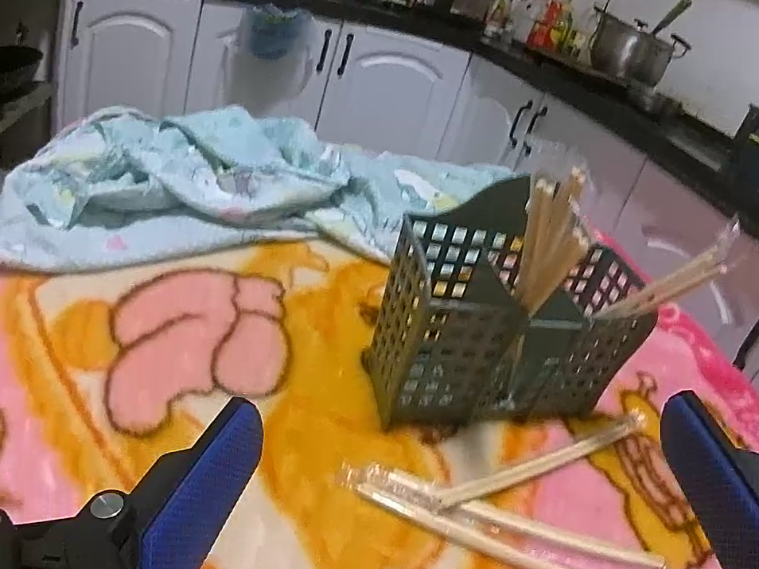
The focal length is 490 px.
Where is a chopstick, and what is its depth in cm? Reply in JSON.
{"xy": [519, 473], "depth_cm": 30.2}
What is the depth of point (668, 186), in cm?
75.1
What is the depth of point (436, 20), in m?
1.619
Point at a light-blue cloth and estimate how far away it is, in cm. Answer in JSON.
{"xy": [126, 186], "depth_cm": 36.6}
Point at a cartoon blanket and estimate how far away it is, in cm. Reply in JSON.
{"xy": [41, 395], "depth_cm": 21.6}
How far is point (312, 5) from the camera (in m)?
1.178
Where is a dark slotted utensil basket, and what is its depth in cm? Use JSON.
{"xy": [444, 359], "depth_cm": 28.8}
